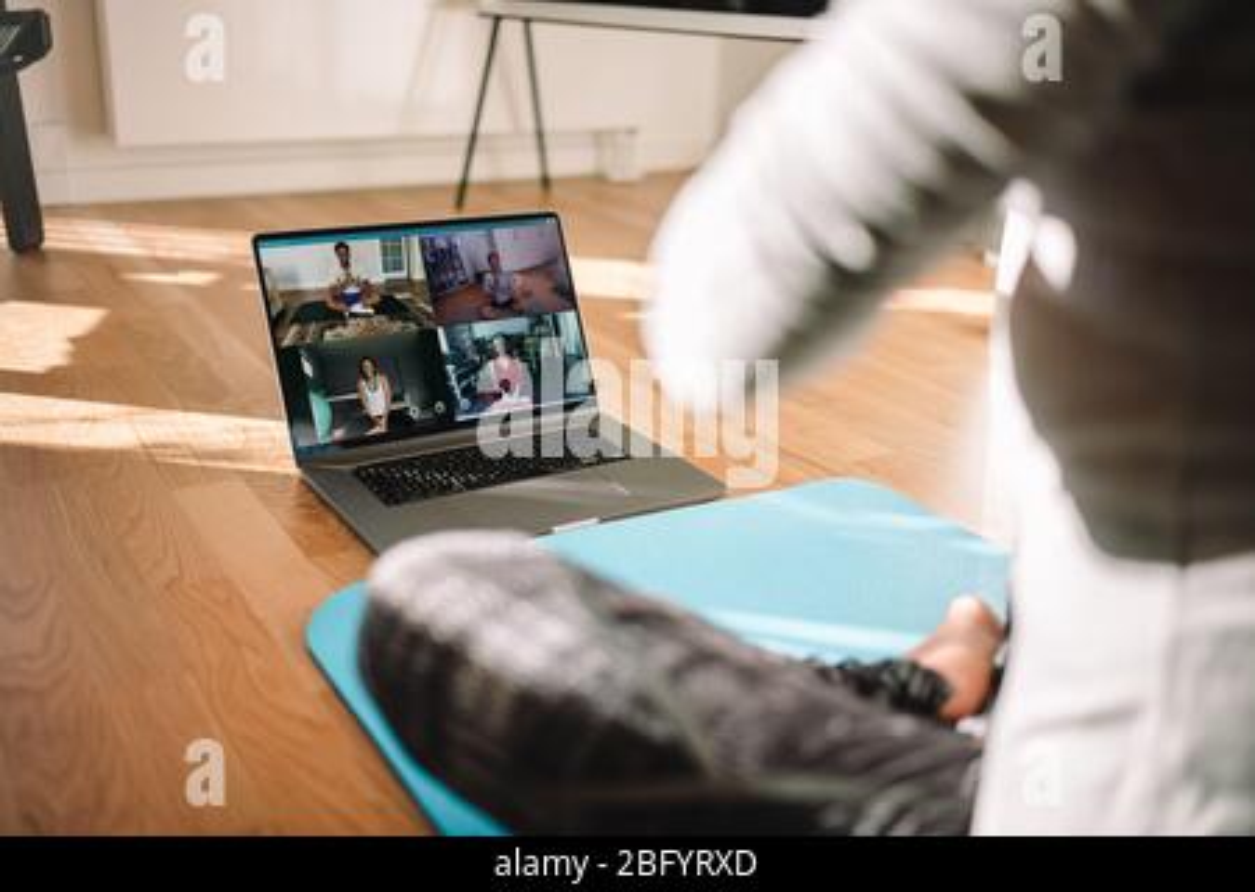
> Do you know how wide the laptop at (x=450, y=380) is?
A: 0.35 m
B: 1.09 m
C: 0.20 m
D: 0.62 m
A
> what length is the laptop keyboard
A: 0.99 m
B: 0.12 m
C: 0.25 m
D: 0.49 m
C
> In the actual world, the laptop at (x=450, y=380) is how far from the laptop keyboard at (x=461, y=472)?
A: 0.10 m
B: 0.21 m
A
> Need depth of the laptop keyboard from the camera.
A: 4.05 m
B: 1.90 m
B
